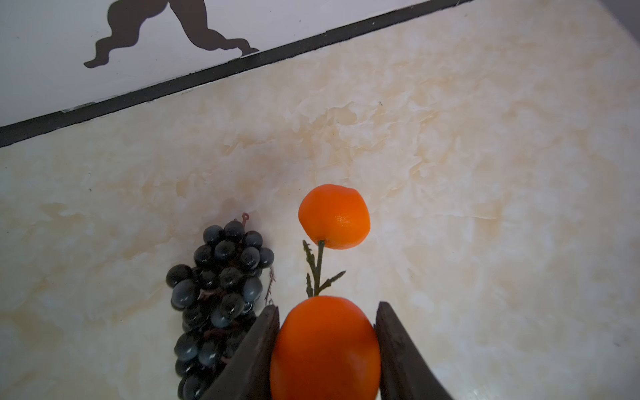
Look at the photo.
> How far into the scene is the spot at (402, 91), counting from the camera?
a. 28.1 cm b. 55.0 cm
a
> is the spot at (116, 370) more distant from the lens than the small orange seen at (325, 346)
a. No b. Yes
b
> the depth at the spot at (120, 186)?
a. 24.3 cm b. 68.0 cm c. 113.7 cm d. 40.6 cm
a
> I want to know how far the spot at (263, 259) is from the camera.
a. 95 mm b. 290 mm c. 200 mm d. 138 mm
c
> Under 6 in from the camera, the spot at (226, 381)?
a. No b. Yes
b
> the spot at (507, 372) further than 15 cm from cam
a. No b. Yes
b
